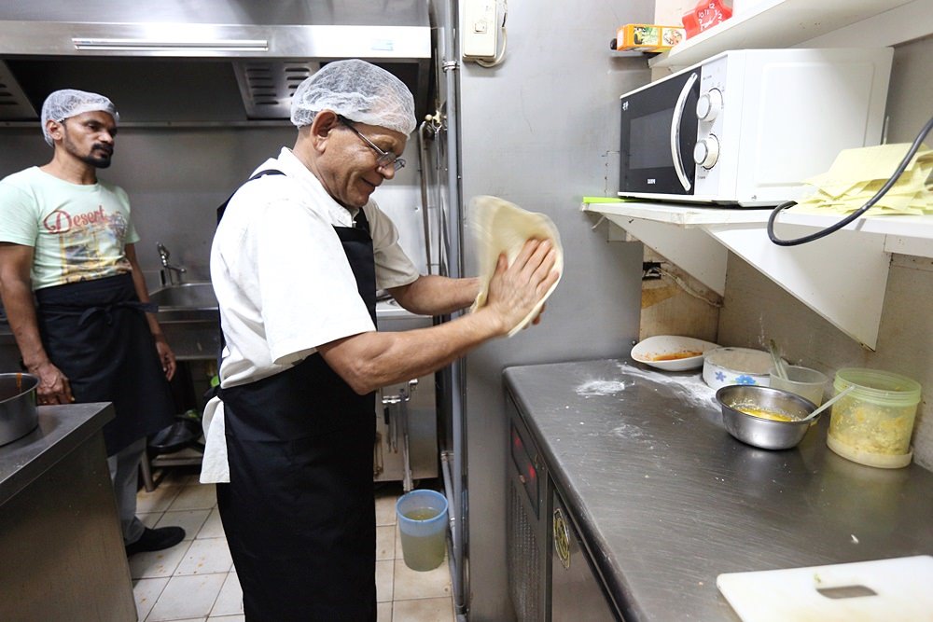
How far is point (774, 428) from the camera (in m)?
0.944
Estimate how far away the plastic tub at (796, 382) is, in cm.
103.4
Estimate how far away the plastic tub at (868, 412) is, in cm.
85.9
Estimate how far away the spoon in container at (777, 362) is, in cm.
105.2
